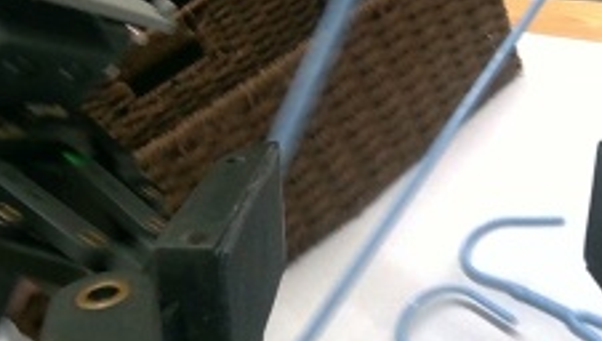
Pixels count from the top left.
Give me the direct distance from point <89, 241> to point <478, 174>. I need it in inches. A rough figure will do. 11 in.
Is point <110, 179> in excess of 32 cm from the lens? Nope.
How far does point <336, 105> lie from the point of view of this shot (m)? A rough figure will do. 0.36 m.
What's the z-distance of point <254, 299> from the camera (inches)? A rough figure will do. 3 in.
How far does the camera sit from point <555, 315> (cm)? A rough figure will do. 27 cm.
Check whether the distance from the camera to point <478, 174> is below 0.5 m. Yep.
